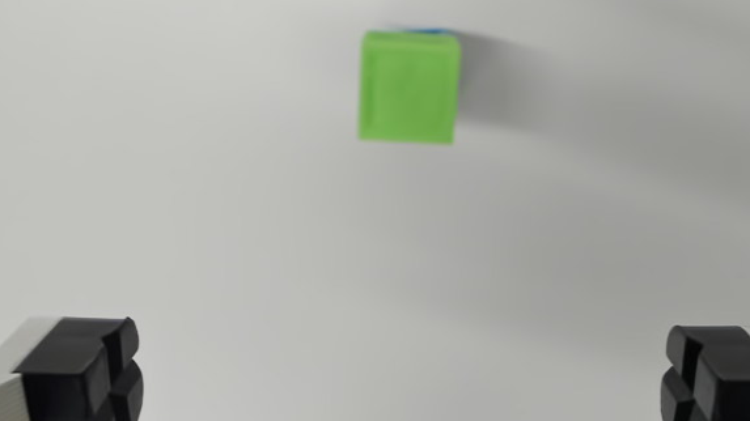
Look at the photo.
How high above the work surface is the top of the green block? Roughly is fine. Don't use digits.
eleven centimetres
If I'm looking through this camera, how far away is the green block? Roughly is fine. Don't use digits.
thirty-six centimetres
